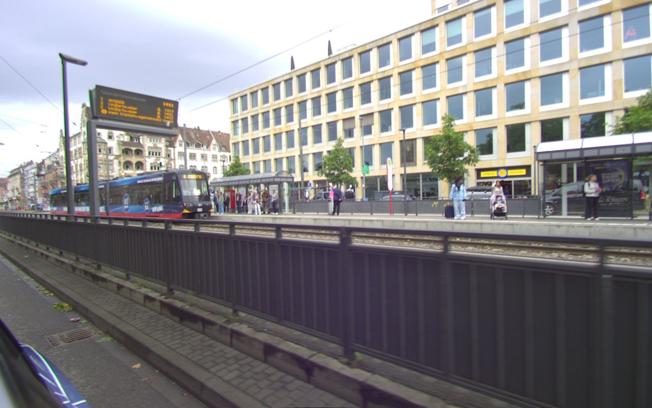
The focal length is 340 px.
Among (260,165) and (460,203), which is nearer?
(460,203)

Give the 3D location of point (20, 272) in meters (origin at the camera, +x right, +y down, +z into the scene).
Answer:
(-6.80, 1.54, 7.67)

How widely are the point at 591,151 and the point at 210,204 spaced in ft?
63.3

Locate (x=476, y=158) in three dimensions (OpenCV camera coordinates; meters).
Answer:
(12.82, -3.57, 27.88)

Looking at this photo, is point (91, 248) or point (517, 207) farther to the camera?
point (517, 207)

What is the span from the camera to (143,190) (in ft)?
91.9

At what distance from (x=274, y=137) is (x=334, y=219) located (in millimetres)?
38874

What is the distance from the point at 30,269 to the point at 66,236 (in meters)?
1.10

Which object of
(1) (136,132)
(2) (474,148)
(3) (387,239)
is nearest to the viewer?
(1) (136,132)

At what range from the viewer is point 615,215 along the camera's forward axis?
41.8 ft

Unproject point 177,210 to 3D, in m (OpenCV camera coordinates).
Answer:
(-8.93, 0.48, 21.06)

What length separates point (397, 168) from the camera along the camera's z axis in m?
38.5

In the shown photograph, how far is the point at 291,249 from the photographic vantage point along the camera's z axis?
700 centimetres

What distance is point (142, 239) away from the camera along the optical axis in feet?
15.3

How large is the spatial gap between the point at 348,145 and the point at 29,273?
125 feet

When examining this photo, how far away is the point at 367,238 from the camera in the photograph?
12.2m

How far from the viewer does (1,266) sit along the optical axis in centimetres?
855

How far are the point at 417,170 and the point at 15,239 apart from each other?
3320 centimetres

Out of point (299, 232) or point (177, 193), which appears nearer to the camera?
point (299, 232)

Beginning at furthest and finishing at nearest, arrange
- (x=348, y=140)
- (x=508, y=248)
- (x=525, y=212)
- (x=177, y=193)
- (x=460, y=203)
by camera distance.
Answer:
(x=348, y=140) > (x=177, y=193) > (x=525, y=212) > (x=460, y=203) > (x=508, y=248)

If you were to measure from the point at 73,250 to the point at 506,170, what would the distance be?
33285 mm

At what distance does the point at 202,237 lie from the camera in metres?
9.97

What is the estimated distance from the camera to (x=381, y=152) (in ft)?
133
